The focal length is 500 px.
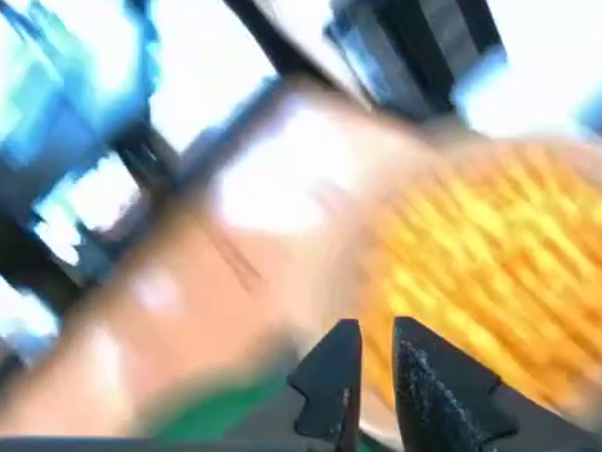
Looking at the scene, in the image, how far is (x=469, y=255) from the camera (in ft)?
0.708

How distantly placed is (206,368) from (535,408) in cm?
32.9

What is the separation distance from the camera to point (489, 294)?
20.4cm

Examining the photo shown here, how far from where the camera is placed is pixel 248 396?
0.309m

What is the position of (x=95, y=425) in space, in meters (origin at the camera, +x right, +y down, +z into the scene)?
(-0.167, 0.163, 0.404)

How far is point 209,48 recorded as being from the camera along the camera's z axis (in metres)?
0.592

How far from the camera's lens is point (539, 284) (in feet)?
0.642

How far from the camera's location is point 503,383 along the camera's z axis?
7.1 cm

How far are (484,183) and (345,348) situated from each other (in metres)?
0.165

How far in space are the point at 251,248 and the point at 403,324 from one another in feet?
1.030

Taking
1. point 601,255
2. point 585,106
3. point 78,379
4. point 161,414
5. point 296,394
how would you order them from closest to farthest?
point 296,394 < point 601,255 < point 585,106 < point 161,414 < point 78,379

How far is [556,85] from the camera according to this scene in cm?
31.5

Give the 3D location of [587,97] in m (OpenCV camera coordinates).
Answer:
(0.176, -0.079, 0.297)

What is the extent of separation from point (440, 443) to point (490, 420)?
0.041ft

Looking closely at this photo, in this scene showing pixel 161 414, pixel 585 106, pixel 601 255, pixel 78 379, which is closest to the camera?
pixel 601 255

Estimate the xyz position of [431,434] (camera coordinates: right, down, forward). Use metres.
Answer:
(0.020, 0.032, 0.073)

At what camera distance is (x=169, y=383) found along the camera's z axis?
379 millimetres

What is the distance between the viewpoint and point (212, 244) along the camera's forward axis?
17.47 inches

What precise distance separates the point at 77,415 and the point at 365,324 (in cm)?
31.4

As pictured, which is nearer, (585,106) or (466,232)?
(466,232)

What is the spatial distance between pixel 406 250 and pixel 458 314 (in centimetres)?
4.3

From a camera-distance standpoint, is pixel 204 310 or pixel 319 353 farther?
pixel 204 310

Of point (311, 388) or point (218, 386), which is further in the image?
point (218, 386)
